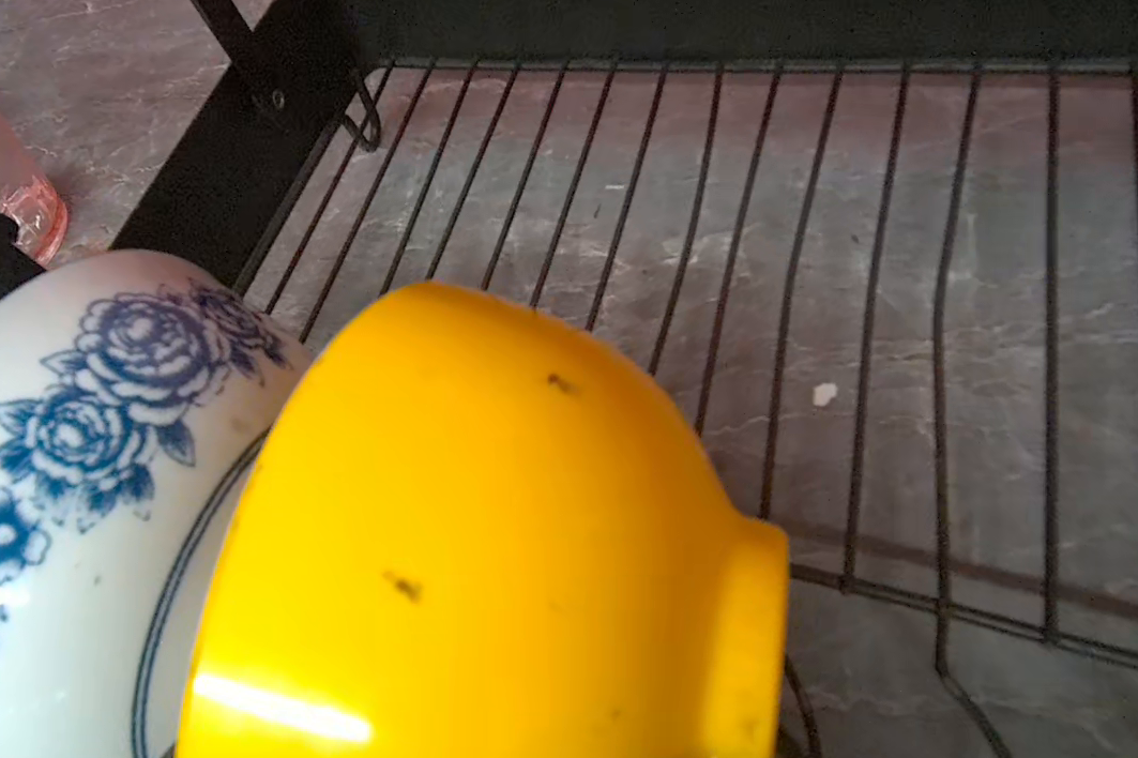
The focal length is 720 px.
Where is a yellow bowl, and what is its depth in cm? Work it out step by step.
Position in the image: (482, 723)
Edge pixels: (200, 633), (776, 720)
Span in pixels = sqrt((776 - 200)^2 + (720 - 633)^2) = 583 px
Real span: about 6.5 cm
Distance = focal length * real span / span in pixels = 720 * 6.5 / 583 = 8.0 cm
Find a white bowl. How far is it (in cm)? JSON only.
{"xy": [40, 499], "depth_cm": 11.0}
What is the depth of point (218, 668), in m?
0.077
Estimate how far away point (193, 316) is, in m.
0.133
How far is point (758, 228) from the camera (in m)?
0.220
